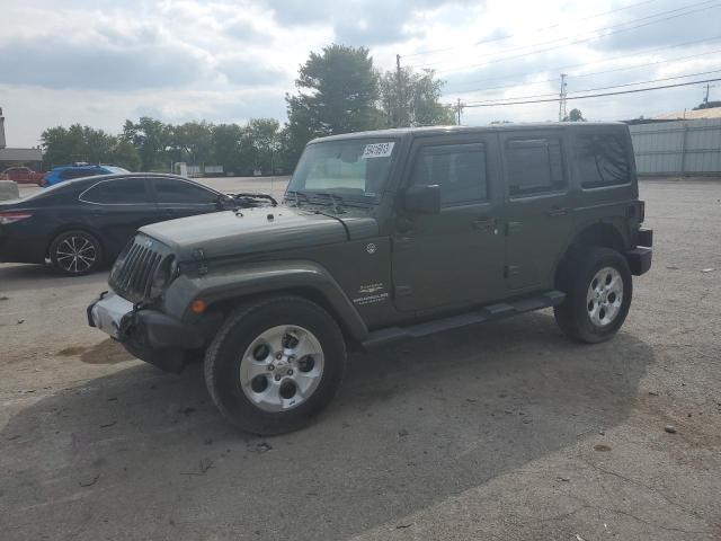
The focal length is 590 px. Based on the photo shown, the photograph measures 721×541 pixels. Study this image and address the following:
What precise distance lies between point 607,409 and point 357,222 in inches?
84.7

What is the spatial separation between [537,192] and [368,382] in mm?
2138

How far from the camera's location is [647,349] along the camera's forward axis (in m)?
5.21

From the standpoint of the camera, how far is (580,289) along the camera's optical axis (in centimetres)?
518

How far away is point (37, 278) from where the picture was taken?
8.91 m

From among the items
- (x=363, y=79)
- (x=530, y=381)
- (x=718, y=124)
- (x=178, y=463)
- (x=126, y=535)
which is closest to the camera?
(x=126, y=535)

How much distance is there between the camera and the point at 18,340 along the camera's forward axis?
583 cm

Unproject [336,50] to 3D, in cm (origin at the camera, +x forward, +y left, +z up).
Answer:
(6341, 261, 2369)

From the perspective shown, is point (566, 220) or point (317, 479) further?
point (566, 220)

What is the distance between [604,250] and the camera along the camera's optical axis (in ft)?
17.6

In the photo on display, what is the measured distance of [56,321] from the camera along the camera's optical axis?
6488 mm

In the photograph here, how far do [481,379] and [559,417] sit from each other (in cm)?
80

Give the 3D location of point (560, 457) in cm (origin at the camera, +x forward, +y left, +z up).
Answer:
(344, -117, -109)

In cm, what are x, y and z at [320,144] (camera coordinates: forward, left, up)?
(518, 35, 110)

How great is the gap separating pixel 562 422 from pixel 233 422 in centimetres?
212

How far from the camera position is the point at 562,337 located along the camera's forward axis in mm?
5617

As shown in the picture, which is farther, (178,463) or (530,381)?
(530,381)

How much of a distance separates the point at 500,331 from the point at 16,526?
431 cm

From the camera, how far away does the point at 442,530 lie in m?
2.82

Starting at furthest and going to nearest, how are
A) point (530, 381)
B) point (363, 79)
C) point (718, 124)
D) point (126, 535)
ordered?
1. point (363, 79)
2. point (718, 124)
3. point (530, 381)
4. point (126, 535)

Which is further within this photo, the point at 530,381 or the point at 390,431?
the point at 530,381

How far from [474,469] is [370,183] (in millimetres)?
2122

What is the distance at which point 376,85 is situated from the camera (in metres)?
66.2
